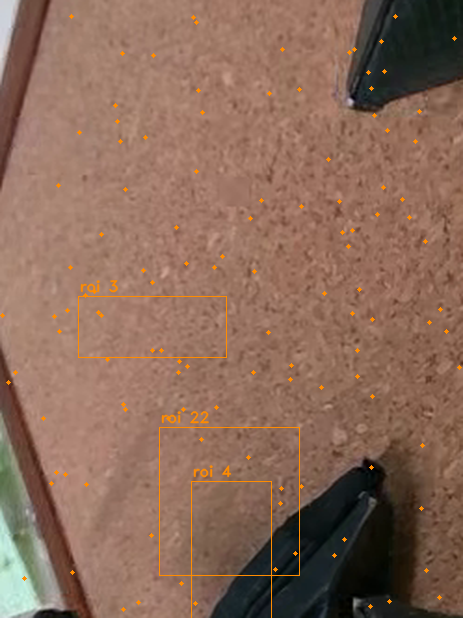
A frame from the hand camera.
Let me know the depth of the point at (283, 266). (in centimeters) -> 16.4
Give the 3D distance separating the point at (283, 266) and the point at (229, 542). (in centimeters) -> 7.3
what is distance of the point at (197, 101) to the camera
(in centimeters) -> 19.0
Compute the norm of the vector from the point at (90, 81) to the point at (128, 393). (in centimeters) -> 9.5
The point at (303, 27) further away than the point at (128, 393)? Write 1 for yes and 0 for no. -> 0
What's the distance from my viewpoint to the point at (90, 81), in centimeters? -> 24.0
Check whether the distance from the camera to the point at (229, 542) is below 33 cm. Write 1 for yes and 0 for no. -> 1
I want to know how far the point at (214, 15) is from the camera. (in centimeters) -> 18.4
